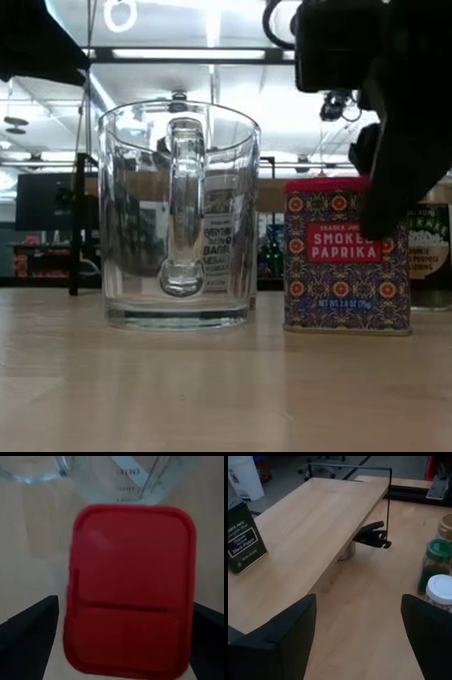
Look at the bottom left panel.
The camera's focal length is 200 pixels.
How far do the fingertips need to slide left or right to match up with the red tin at column 131, row 590? Measure in millimeters. Number only. Use signs: + is right.
3

